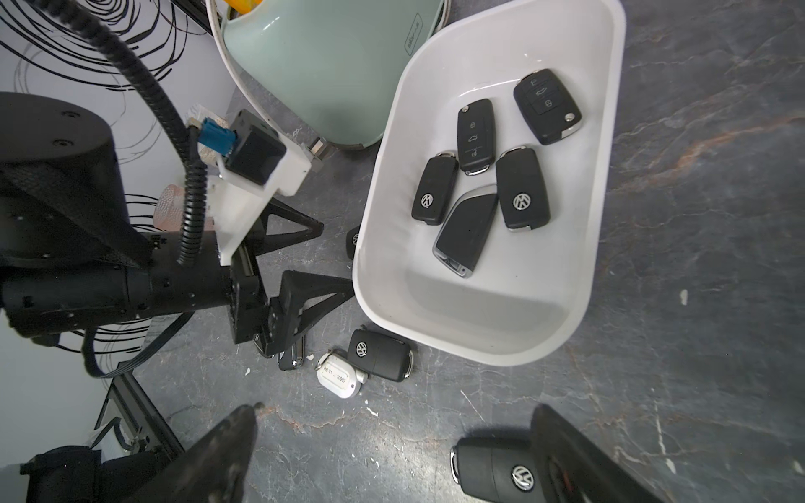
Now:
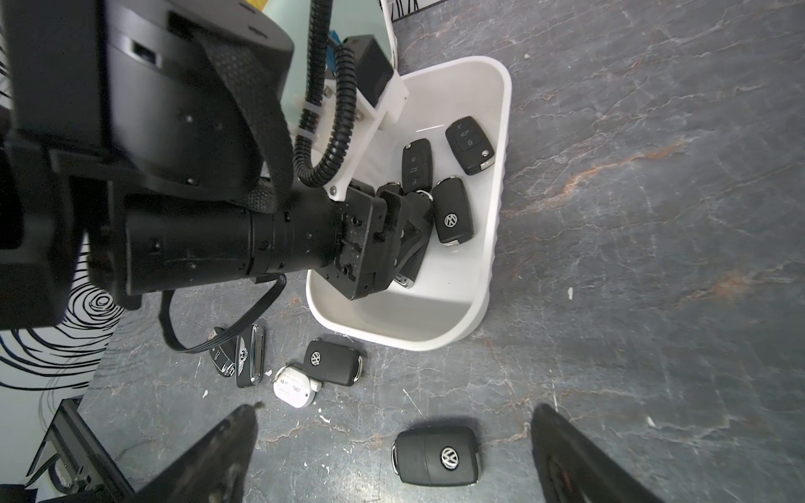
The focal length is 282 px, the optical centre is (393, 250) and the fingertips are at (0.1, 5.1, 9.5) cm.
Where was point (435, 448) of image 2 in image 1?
[505, 464]
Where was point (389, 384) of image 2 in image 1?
[444, 383]
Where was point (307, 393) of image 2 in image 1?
[353, 384]
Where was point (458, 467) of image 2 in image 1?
[533, 490]
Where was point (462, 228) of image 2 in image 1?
[536, 211]
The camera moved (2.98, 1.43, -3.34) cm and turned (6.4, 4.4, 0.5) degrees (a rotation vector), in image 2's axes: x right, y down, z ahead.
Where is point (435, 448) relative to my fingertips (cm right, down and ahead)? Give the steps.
Match in image 1: (505, 464)
Lens distortion: small
With the camera's turn undone = (505, 464) rotated by (-6.4, -4.4, -0.5) degrees = (492, 510)
Parallax in y = 510 - 448 = 62 px
Pixels from centre = 510 - 250 = 260 px
Depth = (focal length × move down - pixels from centre × move ahead) / parallax = (282 × 1.43 - 260 × (-3.34)) / 62 = (403.26 - (-868.4)) / 62 = 1271.66 / 62 = 20.5 cm
Right of the camera ≈ 3.1 cm
Down from the camera ≈ 13.5 cm
Offset = (right, down, depth) - fingertips = (3.1, 13.5, 20.5) - (0.1, 5.1, 9.5) = (3.0, 8.4, 11.0) cm
Between the fingers? no
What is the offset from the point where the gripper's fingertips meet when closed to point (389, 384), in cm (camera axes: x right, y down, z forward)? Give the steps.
Match in image 1: (444, 383)
Lens distortion: small
With the camera's turn undone = (444, 383) rotated by (-6.4, -4.4, -0.5) degrees = (426, 422)
Parallax in y = 422 - 384 = 38 px
Pixels from centre = 422 - 250 = 172 px
Depth = (focal length × move down - pixels from centre × move ahead) / parallax = (282 × 1.43 - 172 × (-3.34)) / 38 = (403.26 - (-574.48)) / 38 = 977.74 / 38 = 25.7 cm
Right of the camera ≈ -0.4 cm
Down from the camera ≈ 11.4 cm
Offset = (right, down, depth) - fingertips = (-0.4, 11.4, 25.7) - (0.1, 5.1, 9.5) = (-0.5, 6.3, 16.2) cm
Between the fingers? no
